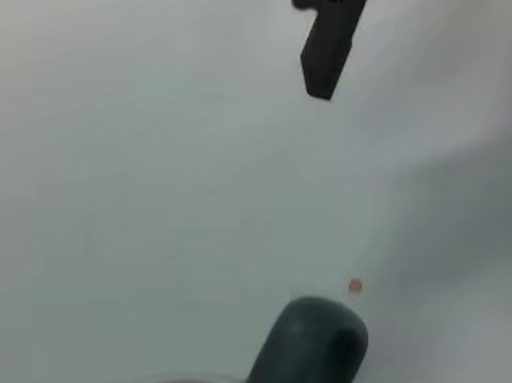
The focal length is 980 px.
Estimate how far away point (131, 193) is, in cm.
37.9
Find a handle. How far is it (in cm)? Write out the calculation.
Location: (309, 359)
Endpoints: (268, 336), (353, 379)
Size in the image = √((353 - 268)² + (379 - 336)²) = 95 px
Real size ≈ 2.6 cm
Distance = focal length · real size / size in the image = 980 · 2.6 / 95 = 26.8 cm
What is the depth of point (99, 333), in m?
0.365
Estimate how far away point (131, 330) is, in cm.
36.1
